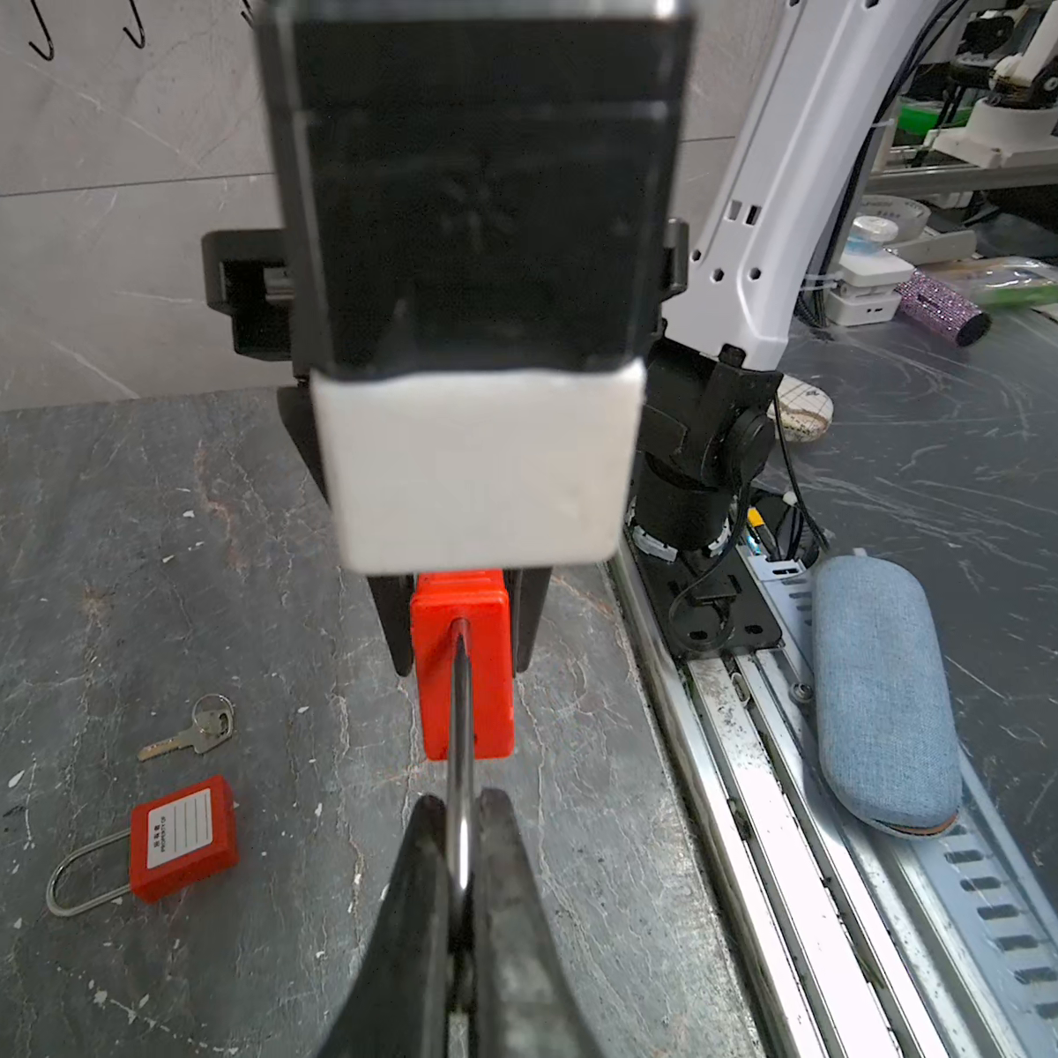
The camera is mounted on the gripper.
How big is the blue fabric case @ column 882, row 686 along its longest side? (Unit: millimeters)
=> approximately 157 millimeters
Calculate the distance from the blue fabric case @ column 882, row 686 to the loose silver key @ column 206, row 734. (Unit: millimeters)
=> approximately 375 millimeters
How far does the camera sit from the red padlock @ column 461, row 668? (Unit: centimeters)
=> approximately 11.1 centimeters
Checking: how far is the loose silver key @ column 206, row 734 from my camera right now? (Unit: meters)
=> approximately 0.348 meters
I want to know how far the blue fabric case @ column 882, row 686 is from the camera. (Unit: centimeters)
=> approximately 31.2 centimeters
